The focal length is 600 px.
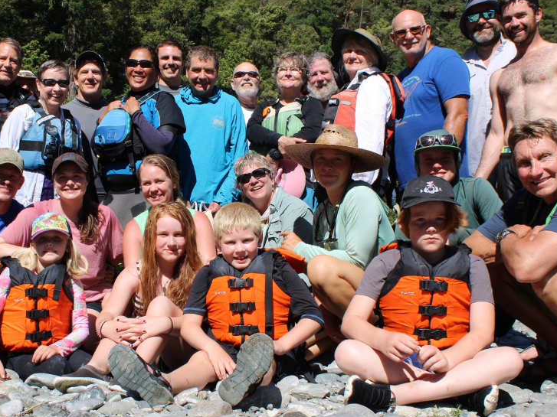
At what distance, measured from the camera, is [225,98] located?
20.7 feet

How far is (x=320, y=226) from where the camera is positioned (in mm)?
4758

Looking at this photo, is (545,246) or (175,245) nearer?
(545,246)

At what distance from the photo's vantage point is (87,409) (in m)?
3.26

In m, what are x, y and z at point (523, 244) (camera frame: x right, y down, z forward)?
(1.44, 0.21, 3.72)

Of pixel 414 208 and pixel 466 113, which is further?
pixel 466 113

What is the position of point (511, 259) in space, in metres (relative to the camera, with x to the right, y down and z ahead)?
(1.38, 0.30, 3.75)

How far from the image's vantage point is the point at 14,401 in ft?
10.8

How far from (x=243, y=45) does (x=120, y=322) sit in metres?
51.4

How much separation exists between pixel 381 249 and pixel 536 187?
1.01 meters

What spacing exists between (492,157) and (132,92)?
3476 millimetres

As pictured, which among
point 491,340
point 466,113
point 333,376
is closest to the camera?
point 491,340

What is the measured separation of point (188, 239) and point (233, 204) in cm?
46

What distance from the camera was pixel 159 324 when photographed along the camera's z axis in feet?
12.5

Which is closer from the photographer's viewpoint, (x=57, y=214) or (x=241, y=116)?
(x=57, y=214)

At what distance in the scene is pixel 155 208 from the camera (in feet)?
14.4

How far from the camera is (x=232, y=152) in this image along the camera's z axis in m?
6.33

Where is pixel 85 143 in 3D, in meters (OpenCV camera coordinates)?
(-1.92, -0.65, 5.76)

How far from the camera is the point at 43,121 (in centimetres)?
545

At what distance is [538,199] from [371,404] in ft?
5.85

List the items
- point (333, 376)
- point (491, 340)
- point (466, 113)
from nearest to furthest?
point (491, 340), point (333, 376), point (466, 113)

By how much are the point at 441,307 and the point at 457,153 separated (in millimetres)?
1388

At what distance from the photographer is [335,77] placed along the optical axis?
6.86 m
